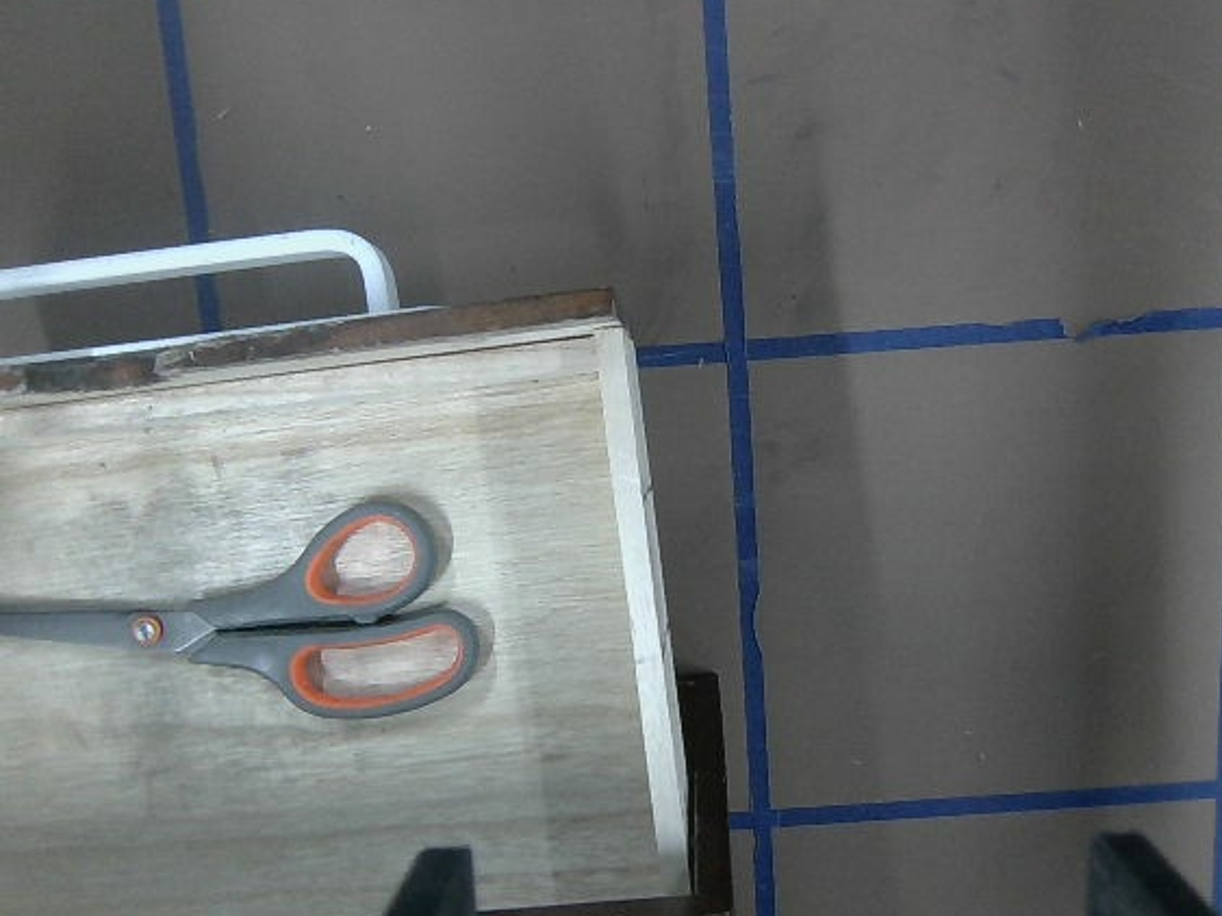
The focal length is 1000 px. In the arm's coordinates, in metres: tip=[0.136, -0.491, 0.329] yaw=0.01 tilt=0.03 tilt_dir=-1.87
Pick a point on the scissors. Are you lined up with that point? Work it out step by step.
Scissors: at (307, 630)
Where the gripper would land: (733, 524)
Gap right in the picture ≈ -0.162 m
Gap up in the picture ≈ -0.017 m
Picture right, in the arm's axes = (cos(yaw), sin(yaw)) = (cos(0.01), sin(0.01)) = (1.000, 0.010)
Picture up, in the arm's axes = (-sin(yaw), cos(yaw)) = (-0.010, 1.000)
Move = gap right · picture right + gap up · picture up = -0.162 · (1.000, 0.010) + (-0.017) · (-0.010, 1.000) = (-0.162, -0.019) m
Goal = tip + move = (0.136, -0.491) + (-0.162, -0.019) = (-0.026, -0.510) m
Distance to move = √((-0.162)² + (-0.019)²) = 0.163 m
Lined up (within 0.02 m)? 0.163 ≥ 0.02, so no
